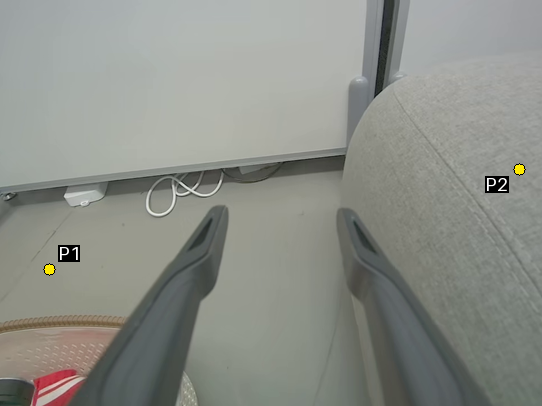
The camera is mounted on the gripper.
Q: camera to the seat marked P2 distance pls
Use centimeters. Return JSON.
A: {"estimate_cm": 13.2}
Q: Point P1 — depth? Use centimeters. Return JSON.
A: {"estimate_cm": 59.6}
